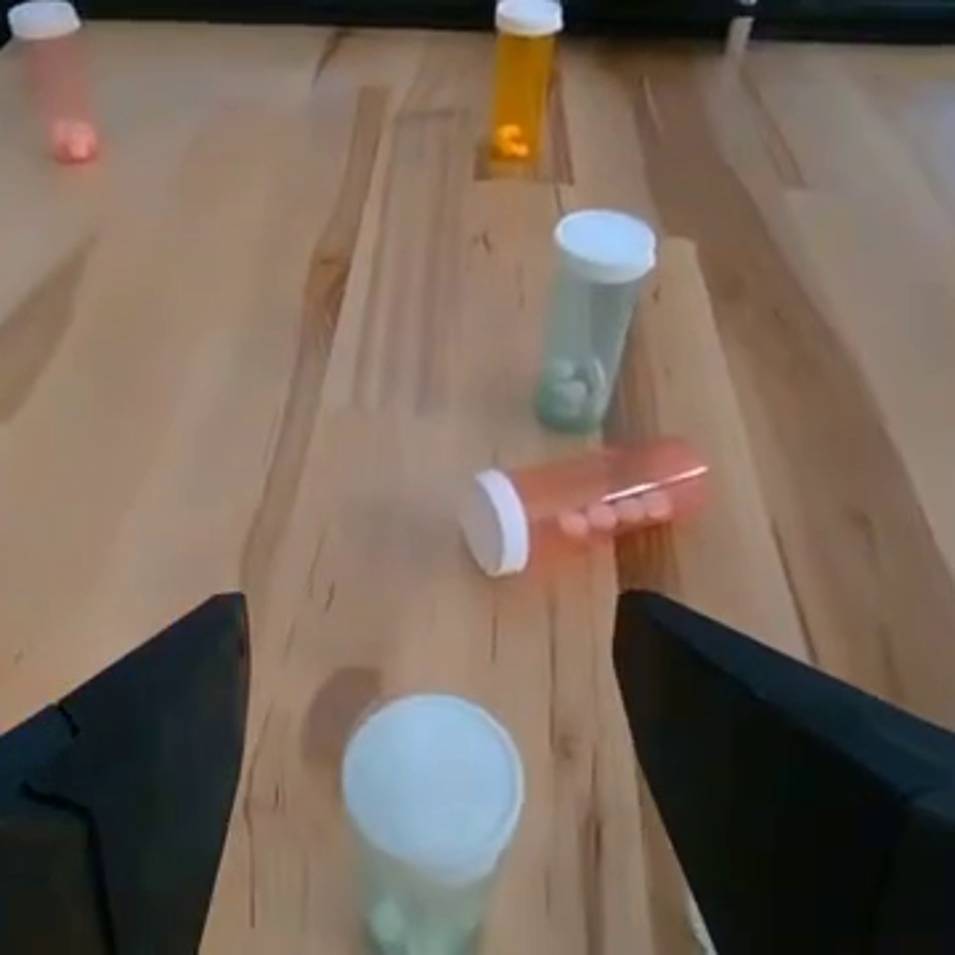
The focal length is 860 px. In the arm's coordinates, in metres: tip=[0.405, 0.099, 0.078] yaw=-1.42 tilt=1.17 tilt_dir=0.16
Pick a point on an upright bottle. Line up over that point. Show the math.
Upright bottle: pixel (428, 815)
Where the gripper would land: (439, 733)
Gap right in the picture ≈ -0.002 m
Gap up in the picture ≈ -0.012 m
Picture right, in the arm's axes = (cos(yaw), sin(yaw)) = (cos(-1.42), sin(-1.42)) = (0.150, -0.989)
Picture up, in the arm's axes = (-sin(yaw), cos(yaw)) = (0.989, 0.150)
Move = gap right × picture right + gap up × picture up = -0.002 × (0.150, -0.989) + (-0.012) × (0.989, 0.150) = (-0.012, 0.000) m
New position = tip + move = (0.405, 0.099) + (-0.012, 0.000) = (0.393, 0.099) m
Length of the move = √((-0.012)² + 0.000²) = 0.012 m
Lined up already (within 0.02 m)? 0.012 < 0.02, so yes
